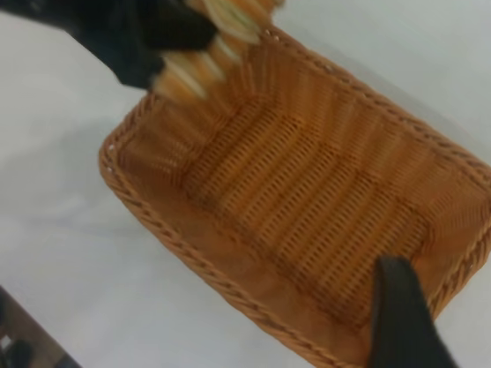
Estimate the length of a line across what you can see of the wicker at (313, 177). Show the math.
Actual size: about 20.4 cm
Opposite edges: (221, 294), (378, 95)
Size in the image = sqrt((378 - 221)^2 + (294 - 95)^2) = 253 px
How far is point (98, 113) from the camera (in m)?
0.565
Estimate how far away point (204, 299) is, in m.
0.485
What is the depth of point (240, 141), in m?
0.526
